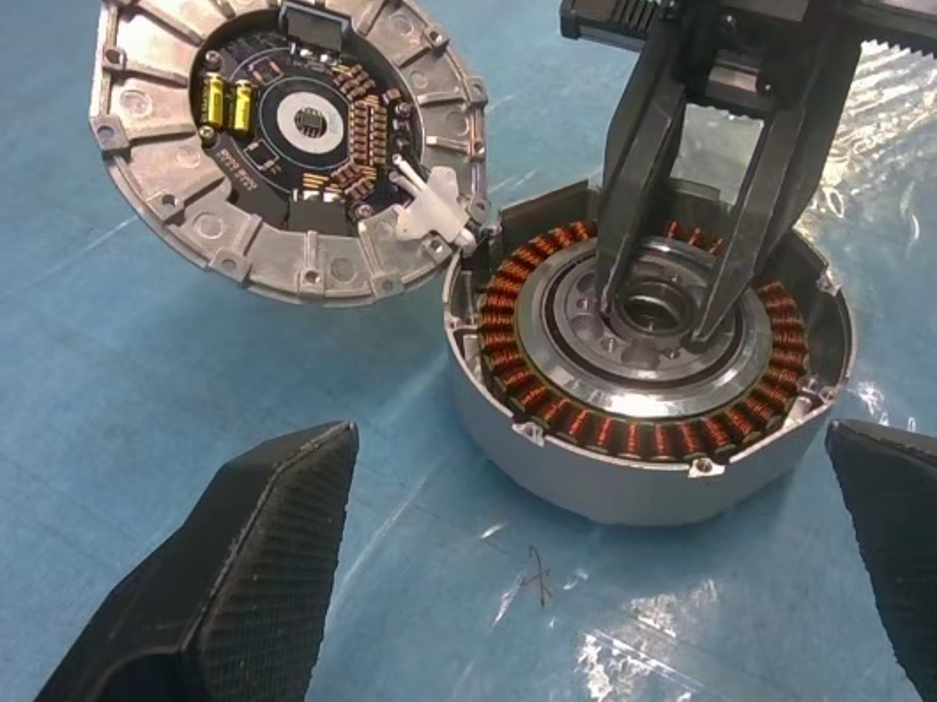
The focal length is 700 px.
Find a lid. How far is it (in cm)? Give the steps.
Location: (287, 114)
Edge pixels: (92, 128), (483, 128)
Span in the image = 483 − 92 = 391 px
Physical span ≈ 8.9 cm
Distance from the camera = focal length × physical span ÷ span in the image = 700 × 8.9 ÷ 391 = 15.9 cm
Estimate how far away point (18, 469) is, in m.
0.17
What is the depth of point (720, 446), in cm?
14.4
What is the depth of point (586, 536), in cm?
15.6
